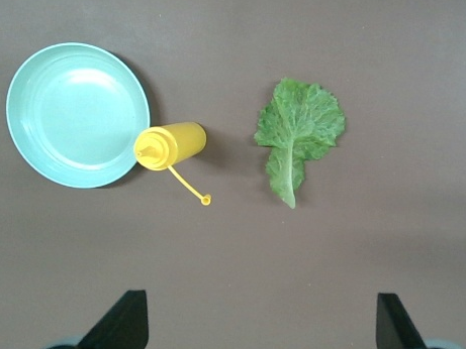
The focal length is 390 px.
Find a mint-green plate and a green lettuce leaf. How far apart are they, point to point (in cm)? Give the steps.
Mint-green plate: pixel (78, 113), depth ≈ 54.8 cm
Green lettuce leaf: pixel (298, 132), depth ≈ 52.9 cm
Difference across the image ≈ 31.2 cm
Depth difference = 54.8 − 52.9 = 1.9 cm
Straight-line distance = √(difference across the image² + depth difference²) = √(31.2² + 1.9²) = 31.3 cm
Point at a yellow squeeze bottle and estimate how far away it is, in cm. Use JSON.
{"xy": [173, 143], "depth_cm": 42.0}
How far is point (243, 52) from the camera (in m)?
0.537
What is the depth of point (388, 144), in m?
0.552
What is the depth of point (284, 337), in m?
0.602
